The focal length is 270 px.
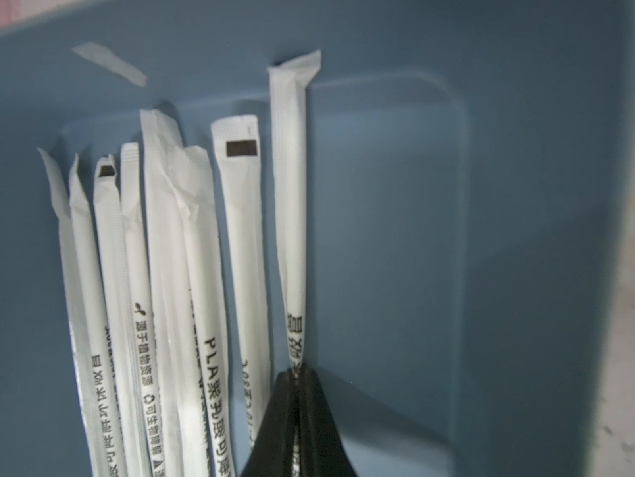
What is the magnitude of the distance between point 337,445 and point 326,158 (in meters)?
0.07

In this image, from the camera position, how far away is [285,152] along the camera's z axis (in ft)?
0.28

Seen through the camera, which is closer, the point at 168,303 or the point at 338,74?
the point at 338,74

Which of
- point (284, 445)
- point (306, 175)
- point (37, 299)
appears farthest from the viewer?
point (37, 299)

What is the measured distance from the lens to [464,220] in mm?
81

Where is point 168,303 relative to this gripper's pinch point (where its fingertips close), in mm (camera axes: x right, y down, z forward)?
(-52, -25, 7)

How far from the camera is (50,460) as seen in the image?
0.389 ft

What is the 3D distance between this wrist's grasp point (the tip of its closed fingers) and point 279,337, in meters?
0.02

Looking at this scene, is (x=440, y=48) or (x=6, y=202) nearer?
(x=440, y=48)

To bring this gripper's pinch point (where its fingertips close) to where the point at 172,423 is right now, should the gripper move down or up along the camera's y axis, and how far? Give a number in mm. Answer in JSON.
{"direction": "down", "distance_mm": 26}

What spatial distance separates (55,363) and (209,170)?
121 millimetres

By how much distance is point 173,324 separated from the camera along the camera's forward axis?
0.10 meters

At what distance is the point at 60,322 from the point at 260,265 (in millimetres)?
111

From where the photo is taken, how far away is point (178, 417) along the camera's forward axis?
0.11 metres

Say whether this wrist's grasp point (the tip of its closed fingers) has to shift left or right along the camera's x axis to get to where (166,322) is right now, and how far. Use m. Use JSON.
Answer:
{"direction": "left", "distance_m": 0.054}

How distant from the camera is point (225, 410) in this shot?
0.11 m

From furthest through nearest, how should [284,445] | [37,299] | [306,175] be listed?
[37,299] > [306,175] > [284,445]

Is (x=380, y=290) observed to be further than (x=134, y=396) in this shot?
No

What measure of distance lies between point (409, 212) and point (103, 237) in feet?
0.40

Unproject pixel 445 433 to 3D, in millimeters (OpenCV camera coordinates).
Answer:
(42, 60, 93)

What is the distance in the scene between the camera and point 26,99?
0.09m

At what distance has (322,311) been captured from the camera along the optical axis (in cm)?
9.6

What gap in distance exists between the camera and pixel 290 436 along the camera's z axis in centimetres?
6.8

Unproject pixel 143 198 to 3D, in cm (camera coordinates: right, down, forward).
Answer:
(-6.9, -1.5, 9.9)

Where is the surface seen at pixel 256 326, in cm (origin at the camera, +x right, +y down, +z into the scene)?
(-2.3, 3.0, 9.8)

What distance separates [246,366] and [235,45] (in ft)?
0.33
